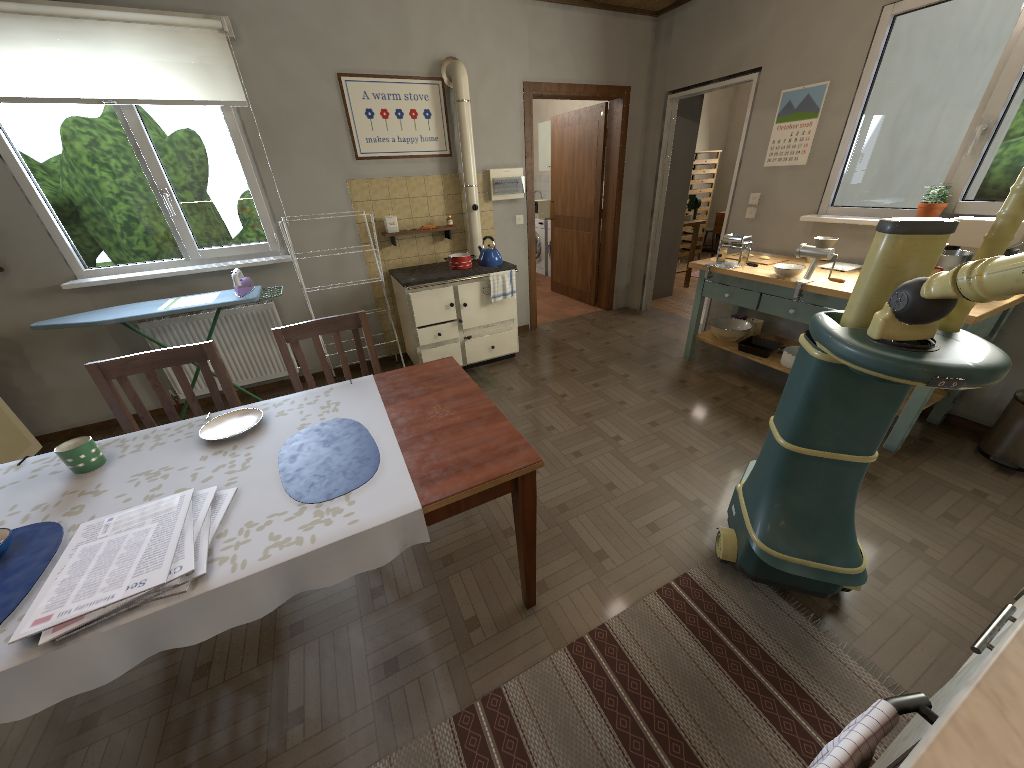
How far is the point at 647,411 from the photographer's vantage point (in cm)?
254.4

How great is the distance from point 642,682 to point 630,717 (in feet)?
0.355

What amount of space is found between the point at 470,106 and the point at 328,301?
1853 millimetres

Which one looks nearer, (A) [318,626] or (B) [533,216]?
(A) [318,626]

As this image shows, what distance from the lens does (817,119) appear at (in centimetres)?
245.4

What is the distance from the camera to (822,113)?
242.7 centimetres

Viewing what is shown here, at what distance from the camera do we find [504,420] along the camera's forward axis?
1.248 metres

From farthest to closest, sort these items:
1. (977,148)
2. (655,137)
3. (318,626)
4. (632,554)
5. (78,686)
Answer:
(655,137)
(977,148)
(632,554)
(318,626)
(78,686)

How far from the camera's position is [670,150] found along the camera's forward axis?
141.00 inches

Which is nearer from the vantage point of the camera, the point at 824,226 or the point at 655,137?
the point at 824,226

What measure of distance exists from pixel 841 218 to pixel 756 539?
7.546 ft

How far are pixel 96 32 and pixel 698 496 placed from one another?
393.7 centimetres

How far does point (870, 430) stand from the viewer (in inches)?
45.03

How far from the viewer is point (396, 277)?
2.833 m

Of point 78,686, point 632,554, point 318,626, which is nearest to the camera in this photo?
point 78,686

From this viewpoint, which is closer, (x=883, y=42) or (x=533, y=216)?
(x=883, y=42)

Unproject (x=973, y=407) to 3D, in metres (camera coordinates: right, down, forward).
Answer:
(2.698, 0.137, 2.164)

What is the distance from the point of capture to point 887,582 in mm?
1443

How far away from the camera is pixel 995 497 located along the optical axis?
176.6 cm

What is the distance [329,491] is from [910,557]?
224.1 centimetres

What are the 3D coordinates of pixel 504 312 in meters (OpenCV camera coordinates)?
(-0.063, -0.600, 3.109)

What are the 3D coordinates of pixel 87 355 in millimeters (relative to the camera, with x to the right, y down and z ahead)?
(-2880, -193, 2511)

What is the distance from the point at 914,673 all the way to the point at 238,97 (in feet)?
13.563
